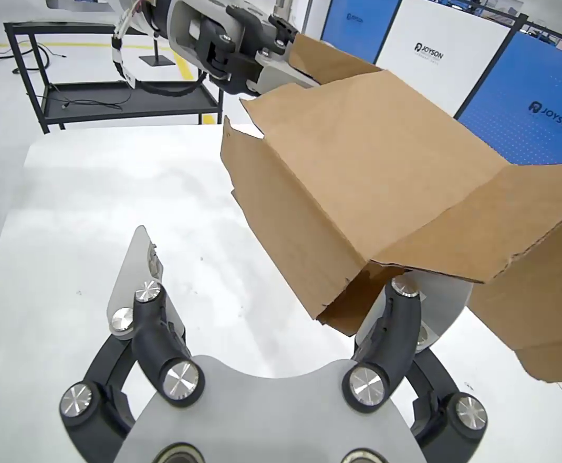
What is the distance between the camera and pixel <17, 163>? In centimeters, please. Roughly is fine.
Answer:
117 centimetres
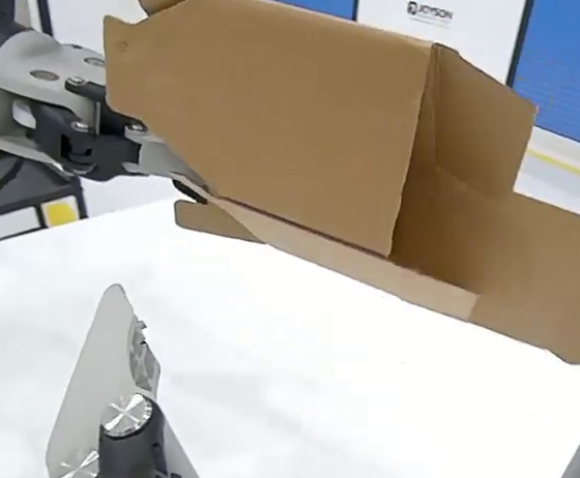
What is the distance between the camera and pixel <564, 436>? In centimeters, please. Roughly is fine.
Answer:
35 centimetres
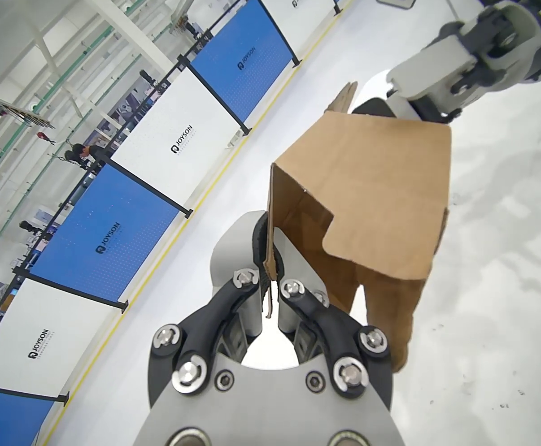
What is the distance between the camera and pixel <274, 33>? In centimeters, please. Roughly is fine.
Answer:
302 centimetres
